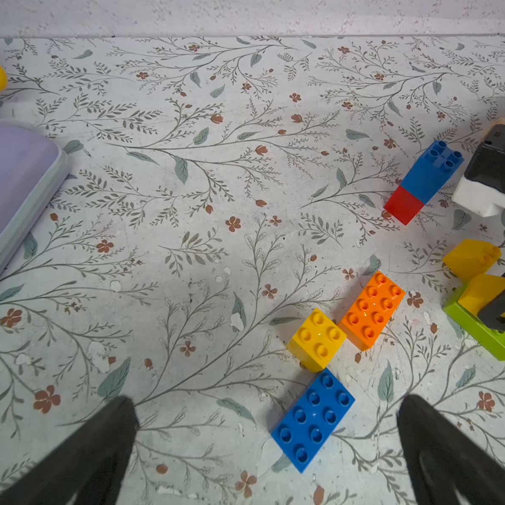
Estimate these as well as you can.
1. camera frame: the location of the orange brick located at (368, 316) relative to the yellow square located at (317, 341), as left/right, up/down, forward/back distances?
4.9 centimetres right, then 1.0 centimetres up, then 3.1 centimetres forward
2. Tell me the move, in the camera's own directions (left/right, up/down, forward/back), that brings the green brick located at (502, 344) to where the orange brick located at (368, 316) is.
11.5 centimetres left, then 2.2 centimetres up, then 0.3 centimetres forward
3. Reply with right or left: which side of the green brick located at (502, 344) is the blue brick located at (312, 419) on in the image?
left
